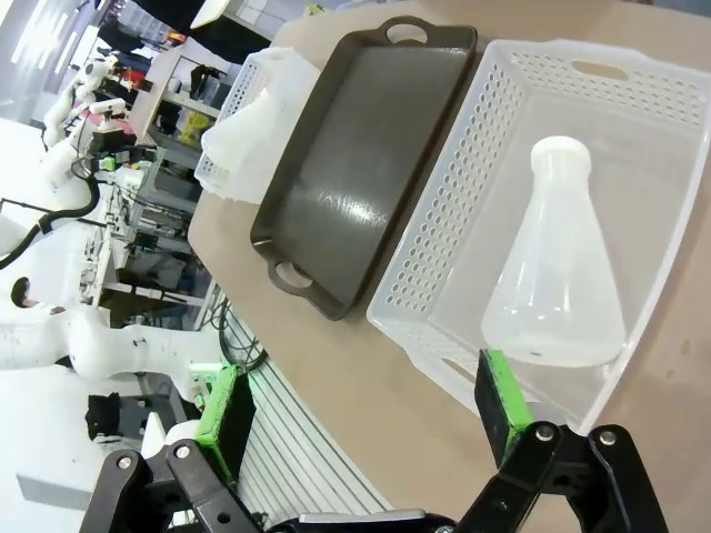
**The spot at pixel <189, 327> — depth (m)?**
2.901m

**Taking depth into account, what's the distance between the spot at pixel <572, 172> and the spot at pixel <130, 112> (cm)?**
324.1cm

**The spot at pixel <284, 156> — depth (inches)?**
24.4in

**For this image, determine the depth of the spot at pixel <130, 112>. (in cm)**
260.6cm

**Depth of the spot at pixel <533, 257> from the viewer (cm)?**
26.8cm

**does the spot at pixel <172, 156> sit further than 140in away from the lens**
No

